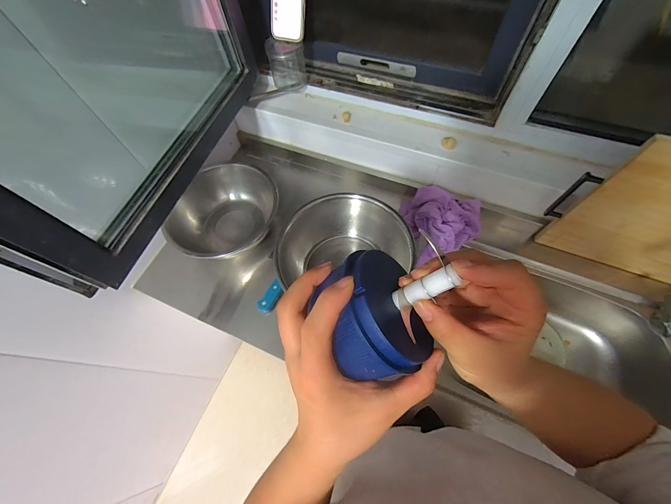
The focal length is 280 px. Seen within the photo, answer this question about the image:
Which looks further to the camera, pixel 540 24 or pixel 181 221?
pixel 181 221

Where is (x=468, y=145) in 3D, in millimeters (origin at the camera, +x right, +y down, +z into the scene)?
(290, -231, 614)

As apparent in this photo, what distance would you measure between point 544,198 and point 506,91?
0.233 m

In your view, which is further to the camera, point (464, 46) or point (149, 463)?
point (149, 463)

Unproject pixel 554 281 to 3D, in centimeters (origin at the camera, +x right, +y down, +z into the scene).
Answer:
(51.5, 7.0, 66.2)

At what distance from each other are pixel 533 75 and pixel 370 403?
2.004 ft

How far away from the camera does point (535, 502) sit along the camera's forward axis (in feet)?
0.635

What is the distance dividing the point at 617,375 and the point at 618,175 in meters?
0.505

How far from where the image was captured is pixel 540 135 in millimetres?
584

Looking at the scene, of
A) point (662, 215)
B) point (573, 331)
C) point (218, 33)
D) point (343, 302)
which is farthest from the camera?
point (573, 331)

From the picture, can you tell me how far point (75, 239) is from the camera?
387mm

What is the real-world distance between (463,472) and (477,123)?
2.099 feet

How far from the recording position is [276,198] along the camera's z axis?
65.1cm

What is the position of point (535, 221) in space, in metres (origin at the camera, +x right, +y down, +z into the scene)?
(0.455, -0.070, 0.641)

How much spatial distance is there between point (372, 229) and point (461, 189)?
0.233 meters

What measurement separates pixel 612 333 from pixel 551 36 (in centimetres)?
65.5

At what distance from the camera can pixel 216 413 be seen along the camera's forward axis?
3.959ft

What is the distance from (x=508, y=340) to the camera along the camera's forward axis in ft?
0.599

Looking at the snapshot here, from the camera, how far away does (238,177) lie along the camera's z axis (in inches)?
28.54

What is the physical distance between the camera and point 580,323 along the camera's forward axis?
2.278 ft

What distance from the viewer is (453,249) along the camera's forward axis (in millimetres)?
657

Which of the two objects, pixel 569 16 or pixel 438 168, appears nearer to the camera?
pixel 569 16

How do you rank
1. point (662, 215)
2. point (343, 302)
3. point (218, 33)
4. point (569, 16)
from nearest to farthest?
point (343, 302) < point (569, 16) < point (662, 215) < point (218, 33)
